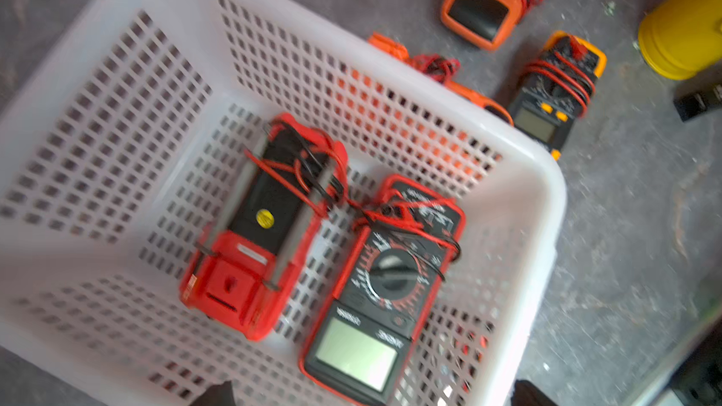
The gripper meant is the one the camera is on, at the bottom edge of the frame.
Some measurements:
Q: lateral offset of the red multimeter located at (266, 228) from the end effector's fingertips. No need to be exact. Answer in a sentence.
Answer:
Lining my fingers up with the red multimeter located at (266, 228) takes a sideways move of 8 cm to the left.
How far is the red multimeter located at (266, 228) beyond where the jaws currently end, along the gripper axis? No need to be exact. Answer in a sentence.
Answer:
The gripper's remaining advance to be level with the red multimeter located at (266, 228) is 15 cm.
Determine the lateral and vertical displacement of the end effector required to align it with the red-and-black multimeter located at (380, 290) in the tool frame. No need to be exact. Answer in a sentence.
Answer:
To center the red-and-black multimeter located at (380, 290) on the tool axis, the gripper moves 1 cm to the right and 7 cm down.
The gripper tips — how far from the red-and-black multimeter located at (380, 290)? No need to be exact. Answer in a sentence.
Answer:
The gap between the jaw tips and the red-and-black multimeter located at (380, 290) is about 15 cm.
